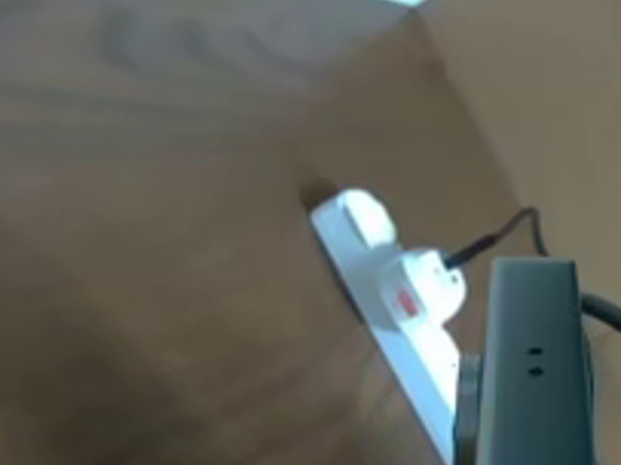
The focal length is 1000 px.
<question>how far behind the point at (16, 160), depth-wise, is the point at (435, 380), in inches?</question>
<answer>7 inches</answer>
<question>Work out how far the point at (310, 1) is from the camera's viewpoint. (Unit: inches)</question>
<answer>35 inches</answer>
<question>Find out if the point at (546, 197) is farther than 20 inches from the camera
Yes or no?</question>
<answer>yes</answer>
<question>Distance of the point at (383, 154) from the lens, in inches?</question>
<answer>33 inches</answer>
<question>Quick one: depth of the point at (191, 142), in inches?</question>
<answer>24 inches</answer>
